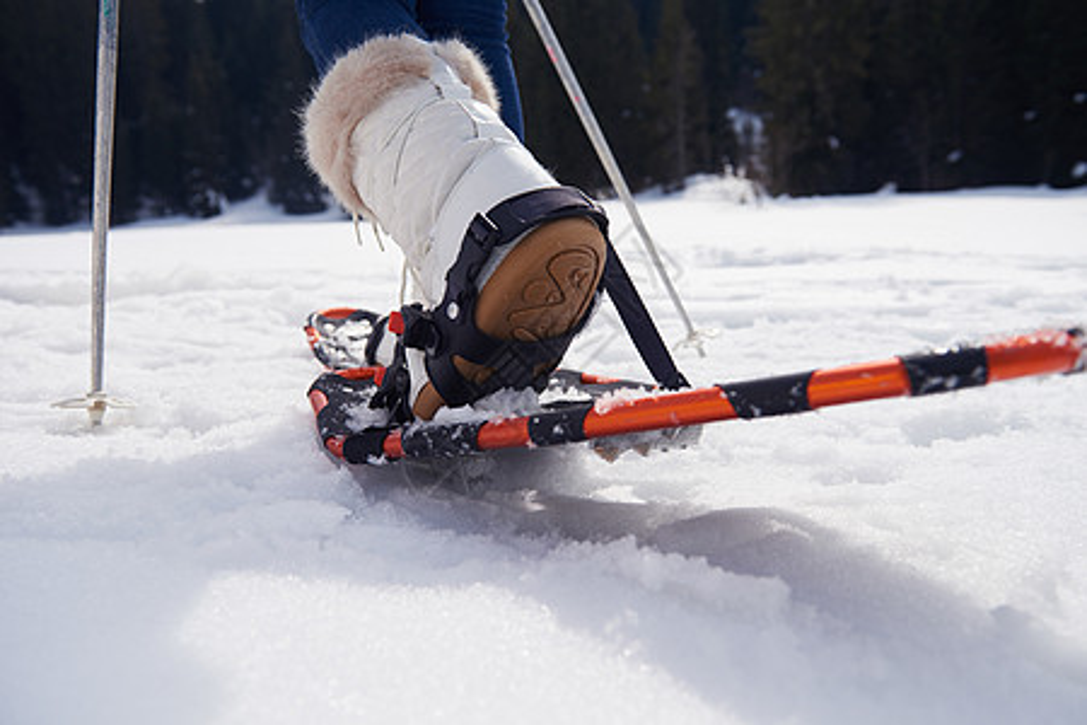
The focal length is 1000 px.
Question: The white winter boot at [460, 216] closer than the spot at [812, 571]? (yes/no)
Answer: No.

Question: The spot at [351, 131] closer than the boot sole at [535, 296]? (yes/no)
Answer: No.

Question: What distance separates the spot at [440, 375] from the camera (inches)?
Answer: 25.6 inches.

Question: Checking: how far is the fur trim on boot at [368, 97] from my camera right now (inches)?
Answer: 27.7 inches.

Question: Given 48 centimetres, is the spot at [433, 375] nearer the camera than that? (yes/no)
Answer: No.

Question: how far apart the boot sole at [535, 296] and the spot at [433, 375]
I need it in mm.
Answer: 90 millimetres.

